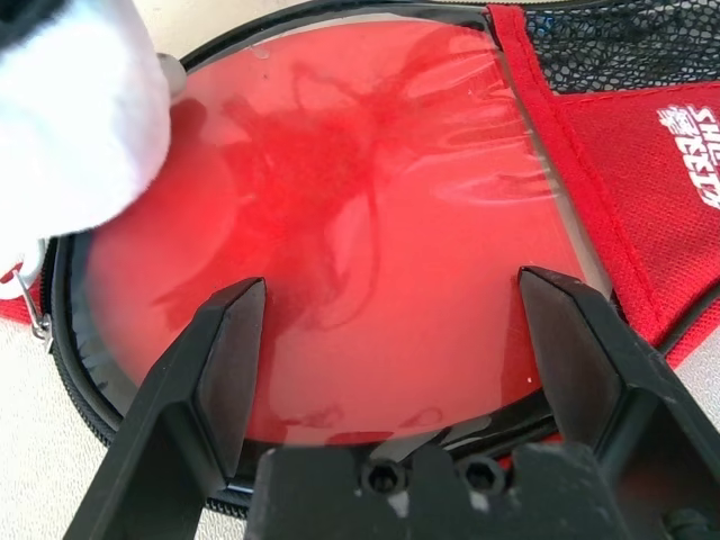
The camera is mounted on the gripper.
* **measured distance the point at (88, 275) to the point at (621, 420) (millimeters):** 156
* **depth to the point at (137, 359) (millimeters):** 136
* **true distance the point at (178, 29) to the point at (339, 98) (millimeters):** 109
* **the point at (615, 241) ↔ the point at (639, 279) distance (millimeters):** 14
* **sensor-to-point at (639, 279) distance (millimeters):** 131
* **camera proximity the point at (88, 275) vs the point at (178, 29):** point at (88, 275)
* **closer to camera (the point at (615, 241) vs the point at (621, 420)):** point at (621, 420)
